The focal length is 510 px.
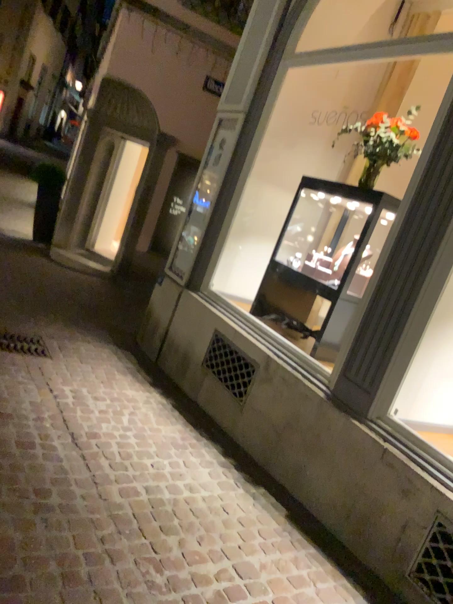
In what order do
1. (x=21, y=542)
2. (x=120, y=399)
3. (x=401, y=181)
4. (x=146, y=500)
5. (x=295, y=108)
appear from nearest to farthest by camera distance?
(x=21, y=542)
(x=146, y=500)
(x=120, y=399)
(x=295, y=108)
(x=401, y=181)

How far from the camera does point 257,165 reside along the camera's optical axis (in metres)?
4.28

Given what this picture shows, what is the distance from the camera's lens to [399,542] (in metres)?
2.28

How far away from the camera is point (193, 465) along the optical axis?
9.50 ft

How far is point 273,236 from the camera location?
14.8 ft

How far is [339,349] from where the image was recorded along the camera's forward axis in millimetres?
3174

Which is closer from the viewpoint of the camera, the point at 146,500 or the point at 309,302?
the point at 146,500

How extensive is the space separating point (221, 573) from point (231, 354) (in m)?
1.82

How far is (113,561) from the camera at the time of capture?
194 centimetres

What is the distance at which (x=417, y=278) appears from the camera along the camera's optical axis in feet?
8.48

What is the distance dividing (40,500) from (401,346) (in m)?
1.85

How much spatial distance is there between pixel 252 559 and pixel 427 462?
2.97 feet

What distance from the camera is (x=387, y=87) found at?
434cm

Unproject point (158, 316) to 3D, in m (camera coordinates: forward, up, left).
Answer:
(4.73, -0.19, 0.63)

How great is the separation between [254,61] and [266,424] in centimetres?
306

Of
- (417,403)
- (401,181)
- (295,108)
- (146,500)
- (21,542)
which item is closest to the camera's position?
(21,542)

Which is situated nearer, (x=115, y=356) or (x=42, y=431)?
(x=42, y=431)

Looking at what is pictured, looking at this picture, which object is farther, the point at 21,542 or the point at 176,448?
the point at 176,448

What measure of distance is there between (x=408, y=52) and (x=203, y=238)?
221 cm

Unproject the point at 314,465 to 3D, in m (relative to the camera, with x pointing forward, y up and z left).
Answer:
(2.80, -0.94, -0.49)

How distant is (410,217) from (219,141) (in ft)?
7.57

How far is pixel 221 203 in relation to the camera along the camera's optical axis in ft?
14.3

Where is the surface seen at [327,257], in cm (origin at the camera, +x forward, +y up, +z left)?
(446, 34, -90)
